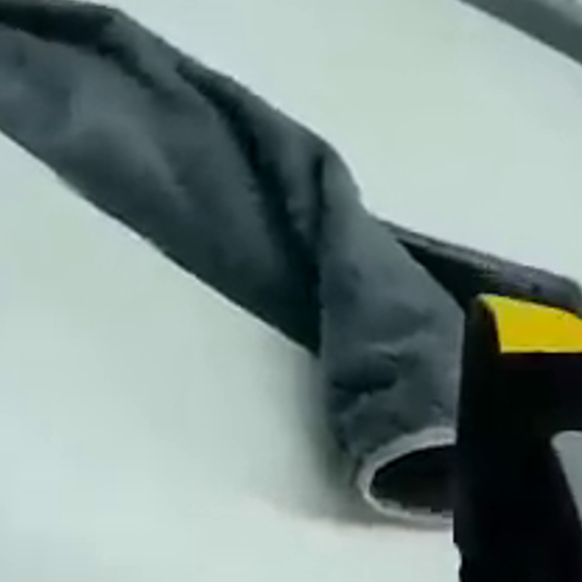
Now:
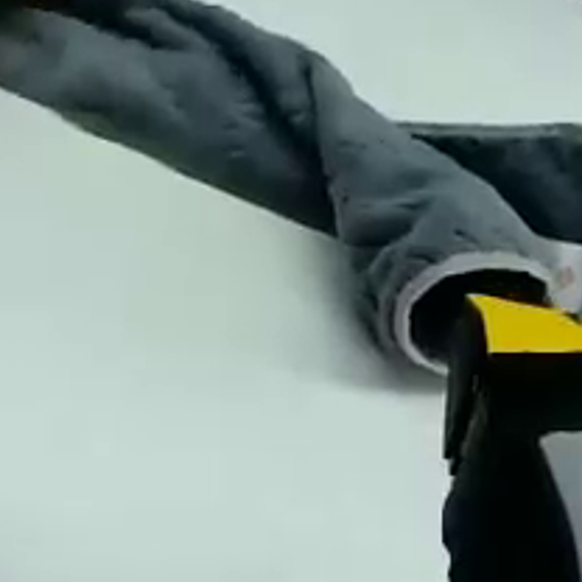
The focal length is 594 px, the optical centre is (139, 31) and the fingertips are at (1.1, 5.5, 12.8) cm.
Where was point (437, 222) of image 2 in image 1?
[418, 388]
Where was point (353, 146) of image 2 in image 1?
[354, 276]
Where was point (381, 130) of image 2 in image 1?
[383, 254]
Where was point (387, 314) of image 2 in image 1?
[353, 468]
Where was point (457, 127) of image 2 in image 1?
[453, 247]
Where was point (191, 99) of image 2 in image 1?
[193, 178]
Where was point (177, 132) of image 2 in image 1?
[173, 214]
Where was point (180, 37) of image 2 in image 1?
[190, 101]
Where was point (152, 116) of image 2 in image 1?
[150, 192]
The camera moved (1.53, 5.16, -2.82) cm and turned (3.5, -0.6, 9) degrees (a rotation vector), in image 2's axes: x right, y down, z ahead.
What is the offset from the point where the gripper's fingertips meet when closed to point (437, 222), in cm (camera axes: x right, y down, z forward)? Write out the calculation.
In image 1: (418, 388)
Lens distortion: too large to triangulate
Depth by eye ≈ 19.1 cm
Right of the camera ≈ 11.0 cm
Down from the camera ≈ 7.0 cm
Offset = (right, down, depth) - fingertips = (11.0, 7.0, 19.1) - (1.1, 5.5, 12.8) = (9.9, 1.5, 6.3) cm
Between the fingers? no
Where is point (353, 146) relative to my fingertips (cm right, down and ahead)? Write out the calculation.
In image 1: (354, 276)
Lens distortion: too large to triangulate
Depth by eye ≈ 25.9 cm
Right of the camera ≈ 9.9 cm
Down from the camera ≈ 5.3 cm
Offset = (right, down, depth) - fingertips = (9.9, 5.3, 25.9) - (1.1, 5.5, 12.8) = (8.8, -0.2, 13.1) cm
Between the fingers? no
